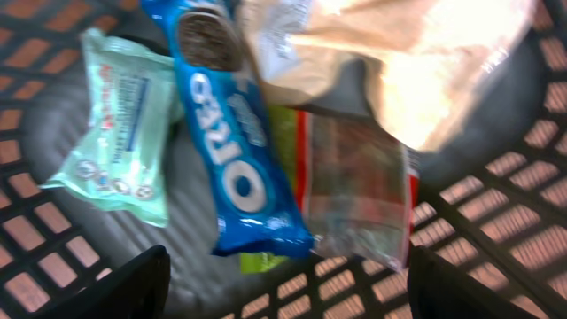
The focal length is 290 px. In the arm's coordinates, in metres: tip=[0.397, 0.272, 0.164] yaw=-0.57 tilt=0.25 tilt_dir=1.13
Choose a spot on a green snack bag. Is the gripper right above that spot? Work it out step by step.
Green snack bag: at (109, 173)
Going straight down, the gripper lands at: (286, 192)
Offset right in the image ≈ -0.123 m
Offset up in the image ≈ 0.002 m
Image right, in the arm's axes = (cos(yaw), sin(yaw)) = (cos(-0.57), sin(-0.57)) = (0.842, -0.540)
Image up, in the arm's axes = (-sin(yaw), cos(yaw)) = (0.540, 0.842)
Move = offset right · image right + offset up · image up = -0.123 · (0.842, -0.540) + 0.002 · (0.540, 0.842) = (-0.102, 0.068) m
New position = tip + move = (0.397, 0.272) + (-0.102, 0.068) = (0.295, 0.340) m
Distance to move = √((-0.102)² + 0.068²) = 0.123 m
Lined up (within 0.02 m)? 0.123 ≥ 0.02, so no
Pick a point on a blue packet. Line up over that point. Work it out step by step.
Blue packet: at (260, 221)
Going straight down, the gripper lands at: (286, 192)
Offset right in the image ≈ -0.015 m
Offset up in the image ≈ -0.016 m
Image right, in the arm's axes = (cos(yaw), sin(yaw)) = (cos(-0.57), sin(-0.57)) = (0.842, -0.540)
Image up, in the arm's axes = (-sin(yaw), cos(yaw)) = (0.540, 0.842)
Move = offset right · image right + offset up · image up = -0.015 · (0.842, -0.540) + (-0.016) · (0.540, 0.842) = (-0.021, -0.005) m
New position = tip + move = (0.397, 0.272) + (-0.021, -0.005) = (0.376, 0.267) m
Distance to move = √((-0.021)² + (-0.005)²) = 0.022 m
Lined up before the move (within 0.02 m)? 0.022 ≥ 0.02, so no
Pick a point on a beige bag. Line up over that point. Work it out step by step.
Beige bag: at (439, 41)
Going straight down, the gripper lands at: (286, 192)
Offset right in the image ≈ 0.084 m
Offset up in the image ≈ 0.086 m
Image right, in the arm's axes = (cos(yaw), sin(yaw)) = (cos(-0.57), sin(-0.57)) = (0.842, -0.540)
Image up, in the arm's axes = (-sin(yaw), cos(yaw)) = (0.540, 0.842)
Move = offset right · image right + offset up · image up = 0.084 · (0.842, -0.540) + 0.086 · (0.540, 0.842) = (0.117, 0.027) m
New position = tip + move = (0.397, 0.272) + (0.117, 0.027) = (0.514, 0.299) m
Distance to move = √(0.117² + 0.027²) = 0.120 m
Lined up before the move (within 0.02 m)? 0.120 ≥ 0.02, so no
